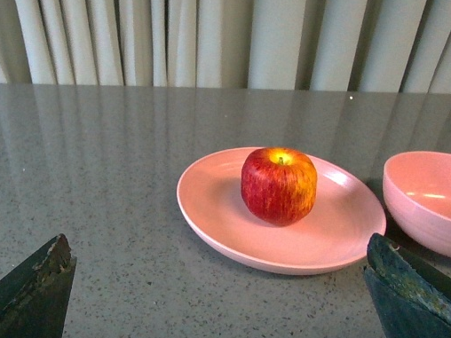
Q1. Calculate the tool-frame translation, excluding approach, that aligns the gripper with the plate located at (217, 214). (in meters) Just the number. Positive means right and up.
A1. +0.027, -0.148

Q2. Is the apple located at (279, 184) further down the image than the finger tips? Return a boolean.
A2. false

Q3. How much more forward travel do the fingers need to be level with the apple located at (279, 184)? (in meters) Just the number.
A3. 0.178

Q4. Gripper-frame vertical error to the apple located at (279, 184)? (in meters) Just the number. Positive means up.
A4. -0.098

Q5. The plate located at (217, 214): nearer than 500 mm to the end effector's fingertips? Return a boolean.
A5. true

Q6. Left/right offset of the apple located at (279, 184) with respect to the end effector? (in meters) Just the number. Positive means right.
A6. +0.076

